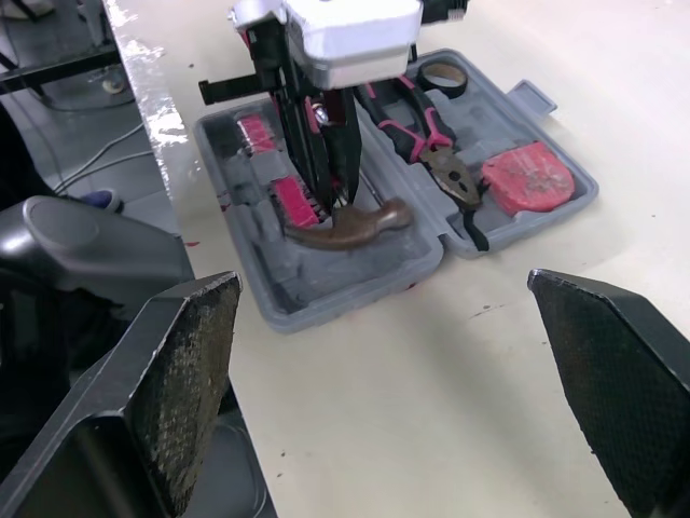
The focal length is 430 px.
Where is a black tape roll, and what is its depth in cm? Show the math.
Position in the image: (444, 76)
Opposite edges: (418, 70), (465, 85)
Span in the image = √((465 − 418)² + (85 − 70)²) = 49 px
Actual span ≈ 4.1 cm
Distance = focal length × actual span / span in the image = 430 × 4.1 / 49 = 36.0 cm
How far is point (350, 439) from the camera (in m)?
0.224
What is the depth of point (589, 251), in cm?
28.1
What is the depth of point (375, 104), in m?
0.339
